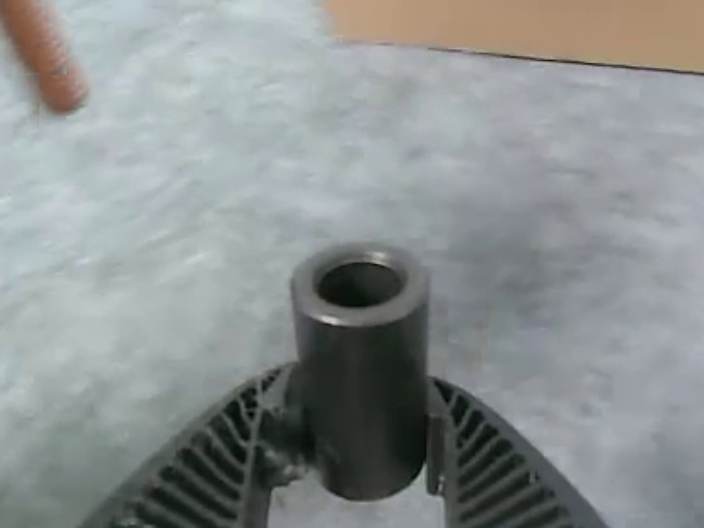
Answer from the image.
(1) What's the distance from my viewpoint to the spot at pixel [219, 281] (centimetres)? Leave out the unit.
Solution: 29.0
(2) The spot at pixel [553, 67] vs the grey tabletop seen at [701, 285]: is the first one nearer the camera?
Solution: no
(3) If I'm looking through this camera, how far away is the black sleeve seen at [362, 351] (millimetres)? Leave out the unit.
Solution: 110
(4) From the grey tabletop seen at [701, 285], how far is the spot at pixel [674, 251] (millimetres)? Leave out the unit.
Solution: 16
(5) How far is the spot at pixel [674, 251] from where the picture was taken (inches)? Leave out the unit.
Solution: 10.3
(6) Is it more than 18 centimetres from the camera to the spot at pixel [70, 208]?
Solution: yes
